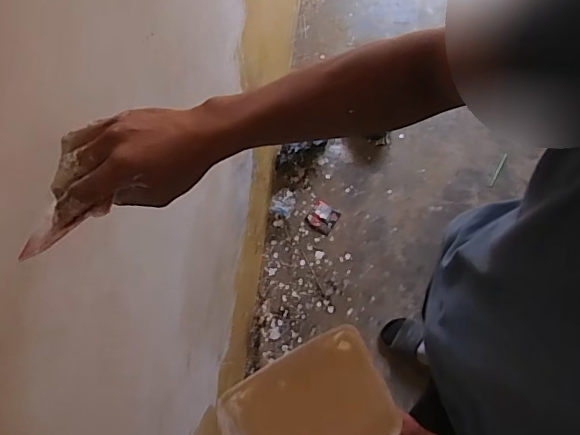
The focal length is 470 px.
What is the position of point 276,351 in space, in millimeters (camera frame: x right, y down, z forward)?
(-39, 391, 1365)

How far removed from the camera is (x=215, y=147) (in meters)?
0.411

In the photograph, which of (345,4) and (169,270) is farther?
(345,4)

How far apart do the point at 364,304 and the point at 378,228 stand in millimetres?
241

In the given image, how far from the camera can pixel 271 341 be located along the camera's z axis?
1.375 meters

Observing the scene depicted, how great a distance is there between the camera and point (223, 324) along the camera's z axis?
3.717 ft

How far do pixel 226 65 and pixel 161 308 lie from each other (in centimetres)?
53.1

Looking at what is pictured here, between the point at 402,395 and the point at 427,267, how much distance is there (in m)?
0.374

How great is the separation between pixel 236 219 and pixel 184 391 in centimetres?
40.6

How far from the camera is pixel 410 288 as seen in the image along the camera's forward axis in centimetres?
137.0

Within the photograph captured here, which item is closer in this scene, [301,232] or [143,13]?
[143,13]

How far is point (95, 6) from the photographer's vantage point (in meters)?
0.591

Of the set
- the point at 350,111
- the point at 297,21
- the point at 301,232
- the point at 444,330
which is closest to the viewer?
the point at 350,111

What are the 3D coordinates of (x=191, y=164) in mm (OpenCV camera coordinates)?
(-84, -45, 406)

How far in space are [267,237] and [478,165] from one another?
2.342 ft

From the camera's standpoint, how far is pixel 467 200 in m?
1.435

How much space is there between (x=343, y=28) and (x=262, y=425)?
4.839ft

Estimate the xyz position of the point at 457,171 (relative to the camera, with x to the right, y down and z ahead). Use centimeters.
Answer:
(54.1, -15.0, 147.0)

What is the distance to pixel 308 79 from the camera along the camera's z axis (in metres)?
0.413

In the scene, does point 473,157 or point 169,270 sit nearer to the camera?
point 169,270

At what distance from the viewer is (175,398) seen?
93.8cm

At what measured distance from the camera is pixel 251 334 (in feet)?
4.495

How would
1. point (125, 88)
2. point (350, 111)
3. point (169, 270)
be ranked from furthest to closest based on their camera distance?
point (169, 270), point (125, 88), point (350, 111)
